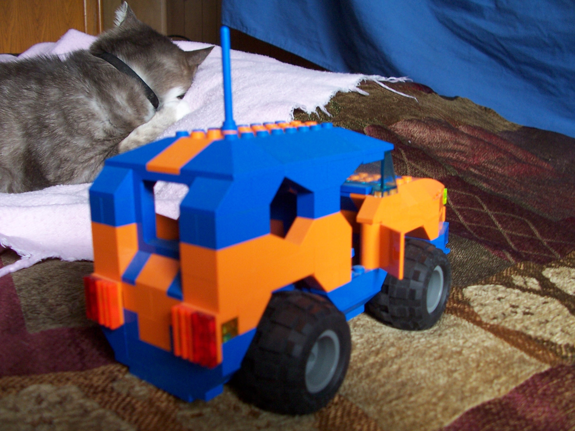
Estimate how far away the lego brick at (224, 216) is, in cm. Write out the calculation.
Edges: (180, 212), (269, 212)
Actual span ~ 2.8 cm
Span in the image = 269 - 180 = 89 px
Focal length ~ 580 px
Depth = focal length * actual span / span in the image = 580 * 2.8 / 89 = 18.2 cm
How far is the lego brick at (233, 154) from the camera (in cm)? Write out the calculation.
Edges: (167, 151), (275, 156)
Actual span ~ 3.5 cm
Span in the image = sqrt((275 - 167)**2 + (156 - 151)**2) = 108 px
Depth = focal length * actual span / span in the image = 580 * 3.5 / 108 = 18.8 cm
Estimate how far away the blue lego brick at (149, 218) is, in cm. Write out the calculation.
Edges: (135, 173), (178, 258)
Actual span ~ 3.2 cm
Span in the image = sqrt((178 - 135)**2 + (258 - 173)**2) = 95 px
Depth = focal length * actual span / span in the image = 580 * 3.2 / 95 = 19.5 cm
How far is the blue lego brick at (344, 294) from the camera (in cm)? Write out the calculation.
Edges: (312, 292), (384, 270)
Actual span ~ 3.1 cm
Span in the image = sqrt((384 - 312)**2 + (292 - 270)**2) = 75 px
Depth = focal length * actual span / span in the image = 580 * 3.1 / 75 = 24.0 cm
